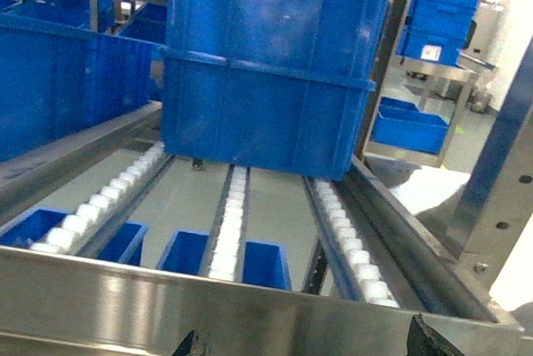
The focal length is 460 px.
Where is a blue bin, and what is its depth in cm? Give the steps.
Pixel: (273, 75)
Edges: (166, 45), (369, 75)
Apparent size = √((369 − 166)² + (75 − 45)²) = 205 px
True size ≈ 31.5 cm
Distance from the camera = focal length × true size / apparent size = 460 × 31.5 / 205 = 70.7 cm
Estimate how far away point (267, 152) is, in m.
0.768
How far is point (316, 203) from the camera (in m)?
0.712
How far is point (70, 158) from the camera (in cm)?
58.9
